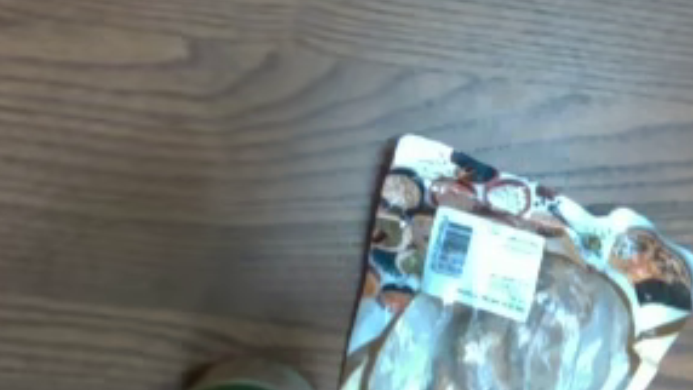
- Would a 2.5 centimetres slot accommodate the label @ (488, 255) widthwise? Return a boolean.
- false
